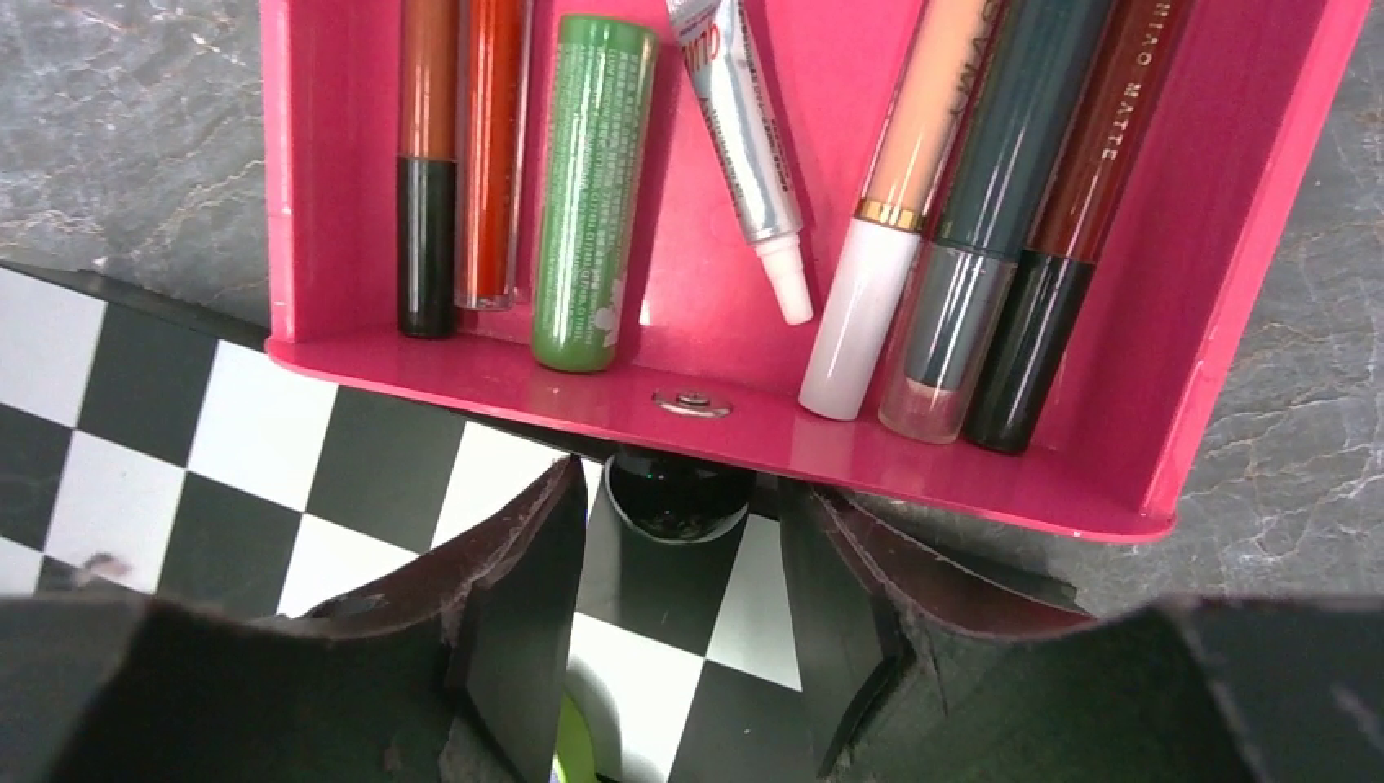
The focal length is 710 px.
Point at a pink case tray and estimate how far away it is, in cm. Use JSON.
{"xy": [490, 374], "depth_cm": 14.0}
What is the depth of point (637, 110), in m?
0.136
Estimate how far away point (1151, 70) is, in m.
0.119
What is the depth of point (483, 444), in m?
0.169
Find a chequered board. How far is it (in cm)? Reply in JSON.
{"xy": [180, 424], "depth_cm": 18.2}
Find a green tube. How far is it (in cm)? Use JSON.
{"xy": [593, 188], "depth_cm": 13.7}
